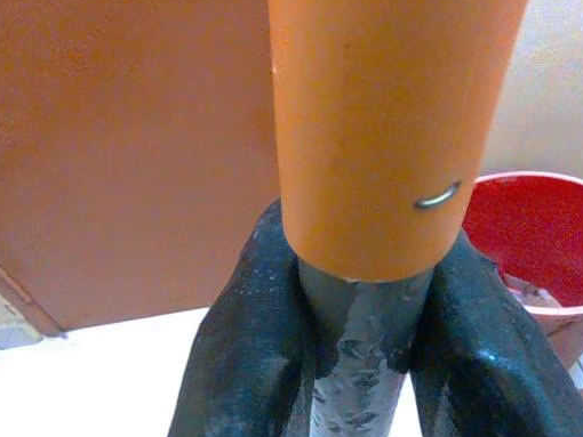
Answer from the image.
Depth of the surface at <438, 351> from the viewer?
a) 11.6 cm
b) 6.4 cm
c) 3.5 cm
d) 21.2 cm
-> b) 6.4 cm
Work out how far the surface at <162, 315> is from the camera's viewpoint.
a) 945.6 cm
b) 453.3 cm
c) 104.2 cm
d) 217.3 cm
-> c) 104.2 cm
Please give distance of the surface at <188, 369> from the surface at <78, 361>.
a) 106.5 cm
b) 212.7 cm
-> a) 106.5 cm
How far back from the lens is the surface at <95, 355>?
a) 38.9 cm
b) 99.8 cm
c) 62.3 cm
-> b) 99.8 cm
